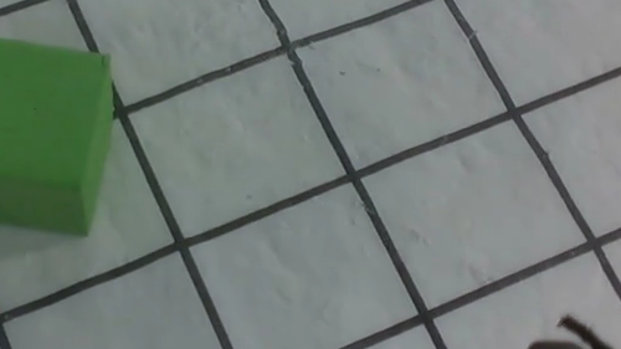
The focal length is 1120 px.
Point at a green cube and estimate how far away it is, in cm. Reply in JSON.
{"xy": [24, 126], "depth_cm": 25.3}
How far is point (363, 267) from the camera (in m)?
0.279
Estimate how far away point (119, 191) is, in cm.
28.4
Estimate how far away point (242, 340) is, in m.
0.270
